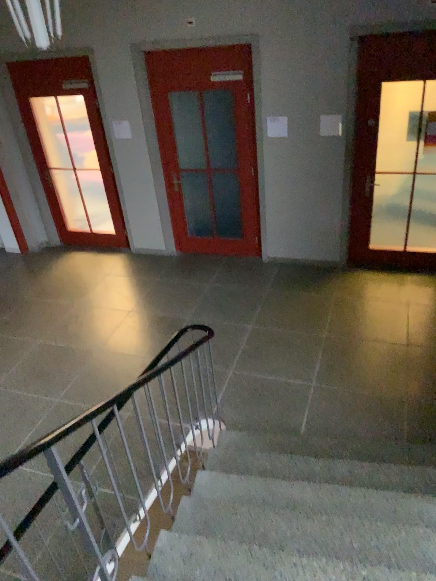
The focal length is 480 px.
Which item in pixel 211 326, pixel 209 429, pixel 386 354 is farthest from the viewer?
pixel 211 326

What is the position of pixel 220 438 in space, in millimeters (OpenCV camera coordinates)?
(23, 1083, 3395)

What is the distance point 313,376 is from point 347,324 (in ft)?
2.80

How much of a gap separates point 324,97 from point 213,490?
3746mm

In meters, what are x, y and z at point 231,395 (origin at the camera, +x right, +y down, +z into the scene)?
(0.12, 0.93, 4.03)

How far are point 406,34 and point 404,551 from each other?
4.02 meters

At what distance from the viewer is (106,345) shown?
189 inches

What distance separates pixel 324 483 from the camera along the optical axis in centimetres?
277

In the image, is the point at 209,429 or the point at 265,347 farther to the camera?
the point at 265,347

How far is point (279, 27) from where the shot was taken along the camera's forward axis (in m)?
4.55

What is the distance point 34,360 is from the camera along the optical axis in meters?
4.69

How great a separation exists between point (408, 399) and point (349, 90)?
9.50ft

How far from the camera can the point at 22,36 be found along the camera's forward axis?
9.95ft

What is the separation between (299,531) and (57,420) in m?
2.36

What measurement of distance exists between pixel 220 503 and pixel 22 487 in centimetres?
158

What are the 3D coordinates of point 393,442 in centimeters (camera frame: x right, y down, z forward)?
(122, 110, 336)

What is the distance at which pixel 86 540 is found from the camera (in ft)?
6.29

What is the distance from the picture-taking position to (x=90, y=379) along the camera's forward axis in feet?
14.3

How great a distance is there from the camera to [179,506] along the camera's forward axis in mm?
2566

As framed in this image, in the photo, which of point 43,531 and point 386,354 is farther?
point 386,354

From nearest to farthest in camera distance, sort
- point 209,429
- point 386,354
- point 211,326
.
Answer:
point 209,429 < point 386,354 < point 211,326

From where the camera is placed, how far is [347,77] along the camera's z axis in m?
4.55
